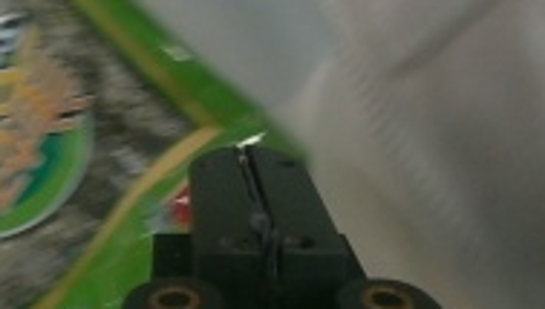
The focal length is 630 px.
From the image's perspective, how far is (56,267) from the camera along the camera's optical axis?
13.9 cm

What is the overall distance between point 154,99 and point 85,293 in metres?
0.049

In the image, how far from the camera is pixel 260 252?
0.079m

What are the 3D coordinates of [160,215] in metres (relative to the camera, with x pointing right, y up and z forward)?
(-0.027, -0.014, 0.145)

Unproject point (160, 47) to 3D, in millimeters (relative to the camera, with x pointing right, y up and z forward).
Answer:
(-29, 27, 156)

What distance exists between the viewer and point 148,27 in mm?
157

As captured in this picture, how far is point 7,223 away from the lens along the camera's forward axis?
141 mm

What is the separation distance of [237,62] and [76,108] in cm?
4.2

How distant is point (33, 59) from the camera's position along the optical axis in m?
0.152

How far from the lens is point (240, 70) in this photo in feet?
0.518

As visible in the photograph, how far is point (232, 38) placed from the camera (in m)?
0.155

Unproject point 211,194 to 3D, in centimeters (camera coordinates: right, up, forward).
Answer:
(-0.9, -0.6, 9.0)

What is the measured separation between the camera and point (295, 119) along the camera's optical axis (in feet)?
0.527

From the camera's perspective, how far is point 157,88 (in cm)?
15.4
